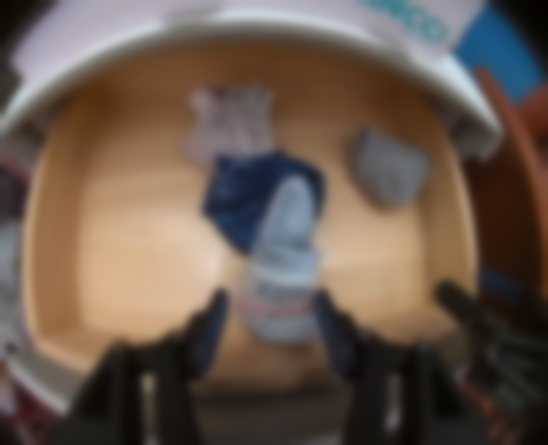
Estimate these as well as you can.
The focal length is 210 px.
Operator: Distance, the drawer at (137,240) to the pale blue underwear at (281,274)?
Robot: approximately 5.5 inches
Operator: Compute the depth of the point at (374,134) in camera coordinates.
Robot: approximately 6.9 inches
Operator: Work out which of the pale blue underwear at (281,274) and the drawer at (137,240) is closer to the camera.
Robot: the pale blue underwear
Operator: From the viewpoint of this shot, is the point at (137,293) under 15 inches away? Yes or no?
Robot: yes
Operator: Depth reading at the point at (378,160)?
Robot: approximately 6.9 inches
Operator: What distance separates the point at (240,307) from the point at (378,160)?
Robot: approximately 7.2 inches
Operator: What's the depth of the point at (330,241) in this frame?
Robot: approximately 7.7 inches
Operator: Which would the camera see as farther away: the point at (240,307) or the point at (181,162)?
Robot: the point at (181,162)
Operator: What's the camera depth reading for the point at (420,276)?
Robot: approximately 7.9 inches
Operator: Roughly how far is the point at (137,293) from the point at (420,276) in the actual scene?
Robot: approximately 12.1 inches
